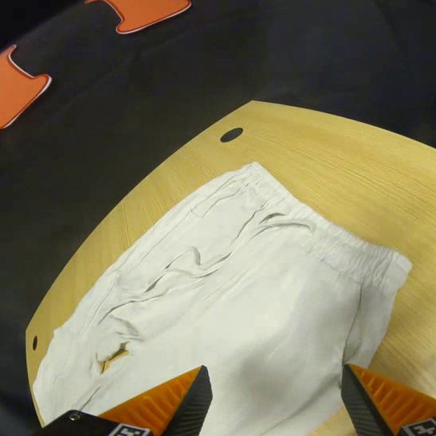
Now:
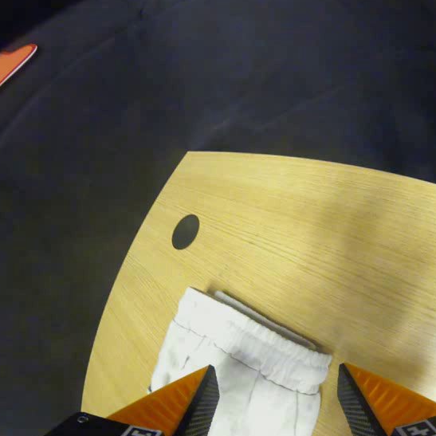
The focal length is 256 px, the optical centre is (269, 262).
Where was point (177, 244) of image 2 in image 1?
[223, 140]
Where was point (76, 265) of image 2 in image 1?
[144, 139]
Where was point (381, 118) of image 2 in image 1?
[400, 120]
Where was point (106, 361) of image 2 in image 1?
[124, 213]
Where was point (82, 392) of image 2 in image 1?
[79, 248]
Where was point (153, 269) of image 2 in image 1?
[200, 152]
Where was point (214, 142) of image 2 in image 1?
[272, 99]
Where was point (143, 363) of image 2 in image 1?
[161, 203]
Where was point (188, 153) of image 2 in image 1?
[252, 100]
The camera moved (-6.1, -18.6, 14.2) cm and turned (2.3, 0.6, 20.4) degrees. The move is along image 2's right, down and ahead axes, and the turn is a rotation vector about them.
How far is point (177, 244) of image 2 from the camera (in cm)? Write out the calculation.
Match in image 1: (223, 140)
Lens distortion: too large to triangulate
Depth by eye: about 33.8 cm
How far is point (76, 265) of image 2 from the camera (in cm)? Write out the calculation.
Match in image 1: (144, 139)
Lens distortion: too large to triangulate
Depth by eye: about 33.8 cm
